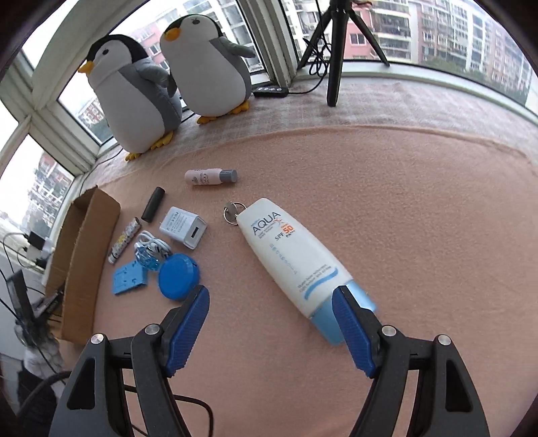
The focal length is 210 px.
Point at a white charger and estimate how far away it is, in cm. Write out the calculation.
Pixel: (183, 227)
Endpoints: (175, 240), (191, 212)
Size in the image = √((191 - 175)² + (240 - 212)²) = 32 px
Real size ≈ 3.4 cm
Distance from the camera = focal length × real size / size in the image = 210 × 3.4 / 32 = 22.3 cm
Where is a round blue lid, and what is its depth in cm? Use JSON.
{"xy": [178, 277], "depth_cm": 19.0}
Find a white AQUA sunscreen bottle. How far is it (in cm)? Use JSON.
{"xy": [289, 252], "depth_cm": 15.1}
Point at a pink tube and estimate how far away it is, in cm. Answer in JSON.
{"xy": [210, 176], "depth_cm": 23.5}
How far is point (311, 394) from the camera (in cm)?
12.7
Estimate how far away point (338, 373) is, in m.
0.129
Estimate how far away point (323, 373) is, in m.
0.133
